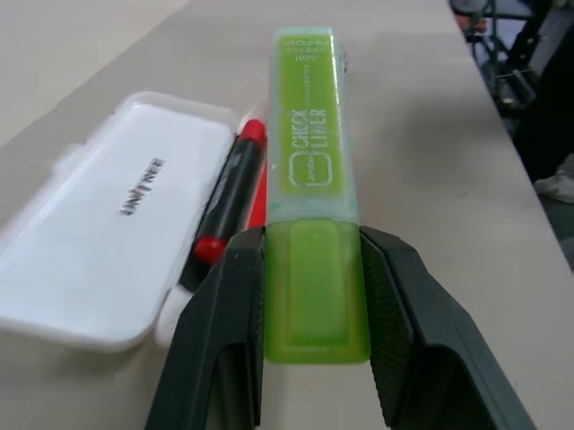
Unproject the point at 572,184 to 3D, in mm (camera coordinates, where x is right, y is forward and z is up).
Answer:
(854, 1040, 95)

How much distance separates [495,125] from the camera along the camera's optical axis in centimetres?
30.0

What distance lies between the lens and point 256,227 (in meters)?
0.097

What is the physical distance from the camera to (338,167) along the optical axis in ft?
0.323

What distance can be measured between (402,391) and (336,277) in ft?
0.089

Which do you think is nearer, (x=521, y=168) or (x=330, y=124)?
(x=330, y=124)

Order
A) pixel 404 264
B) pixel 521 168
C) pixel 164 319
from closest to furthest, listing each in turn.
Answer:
pixel 404 264 < pixel 164 319 < pixel 521 168

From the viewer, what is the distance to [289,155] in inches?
3.99

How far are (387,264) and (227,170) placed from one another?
0.162 m

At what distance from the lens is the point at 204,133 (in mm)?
248

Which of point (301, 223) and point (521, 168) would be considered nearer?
point (301, 223)

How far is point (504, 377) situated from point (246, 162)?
0.610 ft

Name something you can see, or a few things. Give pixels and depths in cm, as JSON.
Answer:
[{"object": "red marker", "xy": [226, 209], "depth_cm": 19.5}]

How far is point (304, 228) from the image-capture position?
0.294 feet

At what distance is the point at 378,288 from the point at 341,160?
4.0 cm

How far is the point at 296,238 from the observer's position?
0.088 m

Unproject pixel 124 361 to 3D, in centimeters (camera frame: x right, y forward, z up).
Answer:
(-6.9, 15.1, -6.2)

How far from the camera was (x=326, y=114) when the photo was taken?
10.7cm
